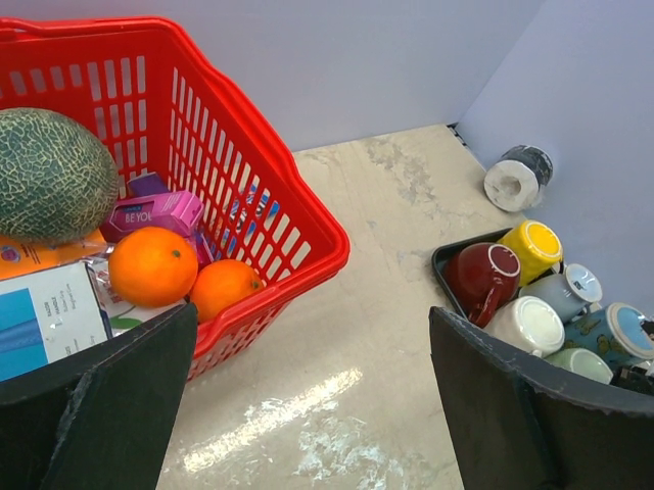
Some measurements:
Operator: Which is further into the scene, the surface at (372, 185) or the green mug @ (582, 361)?
A. the surface at (372, 185)
B. the green mug @ (582, 361)
Robot: A
Operator: The surface at (483, 459) — depth?
A. 16.6 cm
B. 49.9 cm
C. 9.6 cm
D. 28.8 cm
Robot: C
Operator: Tell me which of the surface at (578, 428) and the surface at (526, 96) is more distant from the lens.
A. the surface at (526, 96)
B. the surface at (578, 428)
Robot: A
Operator: What is the direct line distance between the surface at (497, 306) and the surface at (526, 96)?
A. 78.0 cm
B. 46.3 cm
Robot: B
Operator: Is the surface at (29, 135) nearer the camera than the surface at (497, 306), or is it the reverse?
A. the surface at (497, 306)
B. the surface at (29, 135)
Robot: B
Operator: Please tell me the depth of the surface at (237, 345) as seen from the camera.
A. 19.2 cm
B. 40.8 cm
Robot: B
Operator: Report the point-to-point distance between the green mug @ (582, 361) and the surface at (578, 428).
A. 56.2 cm
B. 25.5 cm
Robot: A
